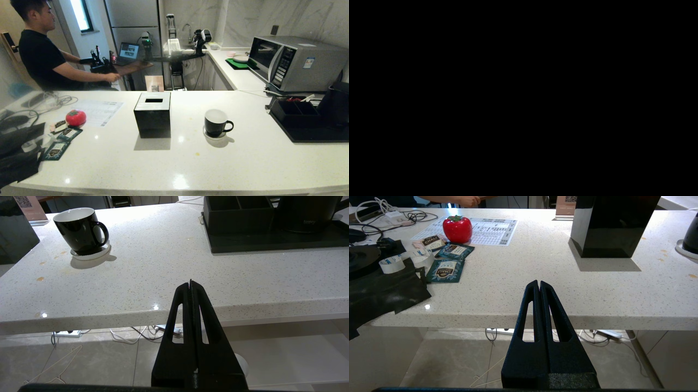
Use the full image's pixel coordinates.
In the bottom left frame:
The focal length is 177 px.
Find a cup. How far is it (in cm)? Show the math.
Location: (79, 229)
Endpoints: (70, 209), (97, 252)
Size in the image = √((97 − 70)² + (252 − 209)²) = 51 px
Actual size ≈ 11.6 cm
Depth = focal length × actual size ÷ size in the image = 177 × 11.6 ÷ 51 = 40.3 cm
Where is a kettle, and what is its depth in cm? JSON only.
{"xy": [305, 213], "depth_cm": 43.2}
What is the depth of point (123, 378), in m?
1.08
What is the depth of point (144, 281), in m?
0.34
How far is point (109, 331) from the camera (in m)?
1.30
